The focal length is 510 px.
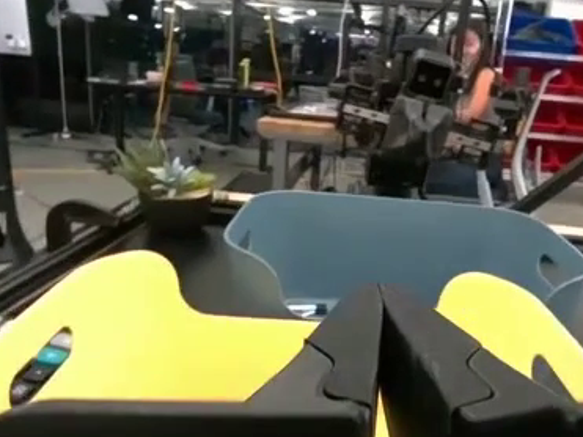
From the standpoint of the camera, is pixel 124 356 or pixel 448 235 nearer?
pixel 124 356

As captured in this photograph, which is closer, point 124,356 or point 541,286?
point 124,356

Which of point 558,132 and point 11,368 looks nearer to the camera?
point 11,368

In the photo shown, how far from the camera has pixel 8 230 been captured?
283.2 cm

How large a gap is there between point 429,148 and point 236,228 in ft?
0.761

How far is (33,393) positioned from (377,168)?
19.63 inches

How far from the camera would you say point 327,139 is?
7.159 ft

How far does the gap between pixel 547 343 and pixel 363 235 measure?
0.247 meters

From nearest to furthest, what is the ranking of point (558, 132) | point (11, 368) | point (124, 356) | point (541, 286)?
point (11, 368), point (124, 356), point (541, 286), point (558, 132)

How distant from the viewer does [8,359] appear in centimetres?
25.0

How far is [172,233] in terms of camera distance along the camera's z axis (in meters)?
0.771

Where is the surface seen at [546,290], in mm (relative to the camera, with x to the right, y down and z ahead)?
(236, 66, 453)

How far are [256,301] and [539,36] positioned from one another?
4.250 meters

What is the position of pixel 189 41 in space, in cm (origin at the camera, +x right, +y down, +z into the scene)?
(-83.9, -146.9, 429.5)

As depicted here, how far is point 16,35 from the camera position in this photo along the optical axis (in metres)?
4.057

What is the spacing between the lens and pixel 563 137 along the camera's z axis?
157.35 inches

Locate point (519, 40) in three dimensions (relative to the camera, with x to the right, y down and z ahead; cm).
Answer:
(180.6, -141.3, 387.9)

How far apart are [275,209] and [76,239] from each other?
0.358 meters

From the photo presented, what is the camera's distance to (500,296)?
1.095 ft

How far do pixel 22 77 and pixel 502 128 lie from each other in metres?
4.890

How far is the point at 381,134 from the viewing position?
0.578m

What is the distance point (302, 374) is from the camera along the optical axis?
6.6 cm

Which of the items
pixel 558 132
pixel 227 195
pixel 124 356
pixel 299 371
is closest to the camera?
pixel 299 371
